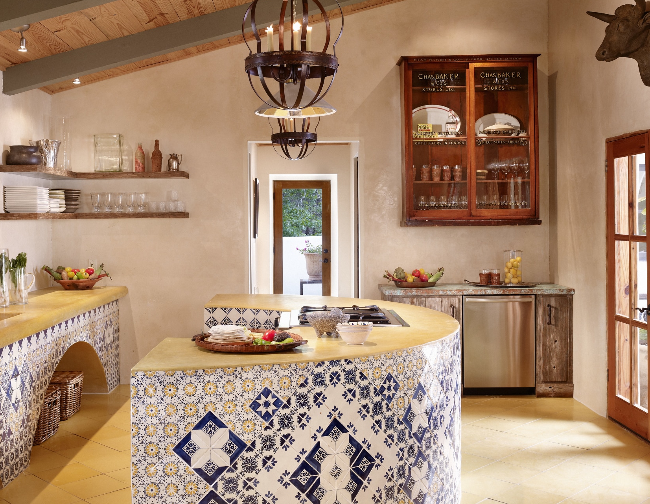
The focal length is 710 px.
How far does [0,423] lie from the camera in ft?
12.4

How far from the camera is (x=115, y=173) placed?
243 inches

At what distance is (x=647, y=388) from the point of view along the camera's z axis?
4794mm

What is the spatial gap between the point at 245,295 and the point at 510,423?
2.15 meters

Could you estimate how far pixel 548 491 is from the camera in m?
3.94

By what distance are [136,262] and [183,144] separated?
115 centimetres

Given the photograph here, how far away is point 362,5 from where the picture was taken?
20.2 ft

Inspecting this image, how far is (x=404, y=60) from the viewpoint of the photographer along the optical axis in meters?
6.18

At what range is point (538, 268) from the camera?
6561 millimetres

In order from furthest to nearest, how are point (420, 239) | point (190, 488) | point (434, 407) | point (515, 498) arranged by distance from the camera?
point (420, 239) → point (515, 498) → point (434, 407) → point (190, 488)

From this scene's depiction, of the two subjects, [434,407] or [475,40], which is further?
[475,40]

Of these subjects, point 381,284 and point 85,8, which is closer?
point 85,8

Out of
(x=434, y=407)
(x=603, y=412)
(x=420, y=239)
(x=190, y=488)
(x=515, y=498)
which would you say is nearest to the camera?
(x=190, y=488)

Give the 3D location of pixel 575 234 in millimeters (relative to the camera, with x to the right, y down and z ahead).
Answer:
(2041, -142, 5980)

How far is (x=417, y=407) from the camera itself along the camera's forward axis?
3091 millimetres

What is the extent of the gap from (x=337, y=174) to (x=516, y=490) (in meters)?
5.86

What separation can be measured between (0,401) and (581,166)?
15.0 ft

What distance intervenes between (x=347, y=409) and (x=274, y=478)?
1.28 feet

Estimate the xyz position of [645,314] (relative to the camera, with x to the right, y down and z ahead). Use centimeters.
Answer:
(208, 40, 481)

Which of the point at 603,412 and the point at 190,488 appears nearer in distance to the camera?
the point at 190,488

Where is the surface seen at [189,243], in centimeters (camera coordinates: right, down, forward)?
(-123, -8, 634)

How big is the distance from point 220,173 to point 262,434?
156 inches

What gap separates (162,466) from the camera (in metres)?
2.61
